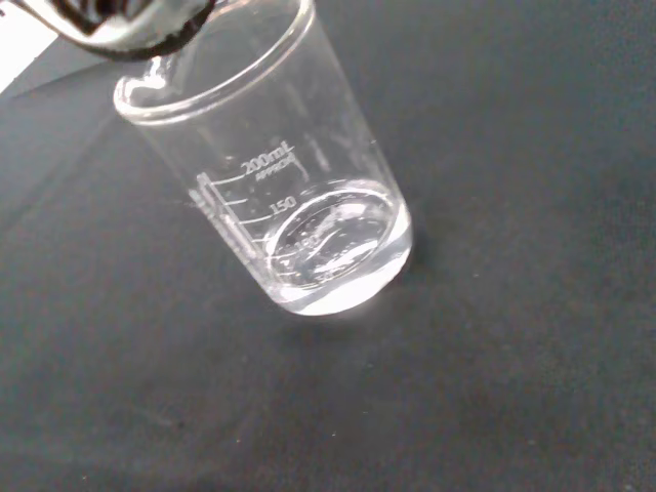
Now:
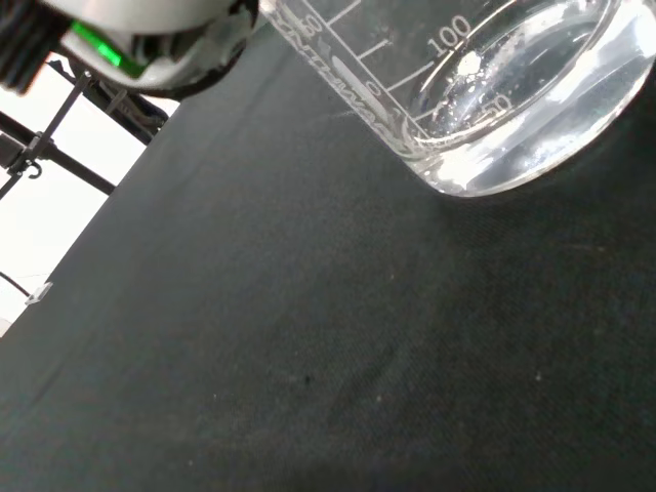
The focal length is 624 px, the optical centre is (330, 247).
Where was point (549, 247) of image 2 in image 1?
[344, 359]
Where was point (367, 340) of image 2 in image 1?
[227, 401]
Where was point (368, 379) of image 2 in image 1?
[229, 428]
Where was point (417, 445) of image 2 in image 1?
[264, 470]
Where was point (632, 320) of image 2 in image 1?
[381, 408]
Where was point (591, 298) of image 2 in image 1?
[363, 394]
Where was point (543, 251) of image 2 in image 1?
[341, 360]
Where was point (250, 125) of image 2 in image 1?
[92, 179]
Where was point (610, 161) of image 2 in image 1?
[378, 313]
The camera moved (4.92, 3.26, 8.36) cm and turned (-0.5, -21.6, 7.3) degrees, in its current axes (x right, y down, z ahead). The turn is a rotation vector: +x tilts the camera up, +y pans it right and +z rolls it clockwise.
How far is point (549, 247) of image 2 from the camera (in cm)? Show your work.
Same point in image 1: (344, 359)
Lens distortion: small
With the camera's turn undone = (344, 359) rotated by (0.5, 21.6, -7.3) degrees = (608, 344)
Shift in y = 344 - 247 = 97 px
Pixels from centre = 344 - 247 = 97 px
Depth = (focal length * move down - pixels from centre * move ahead) / shift = (624 * 3.26 - 97 * 8.36) / 97 = (2034.24 - 810.92) / 97 = 1223.32 / 97 = 12.6 cm
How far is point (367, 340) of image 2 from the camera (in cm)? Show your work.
Same point in image 1: (227, 401)
Lens distortion: small
With the camera's turn undone = (227, 401) rotated by (0.5, 21.6, -7.3) degrees = (485, 394)
Shift in x = 485 - 367 = 118 px
Pixels from centre = 485 - 330 = 155 px
Depth = (focal length * move right - pixels from centre * move ahead) / shift = (624 * 4.92 - 155 * 8.36) / 118 = (3070.08 - 1295.8) / 118 = 1774.28 / 118 = 15.0 cm
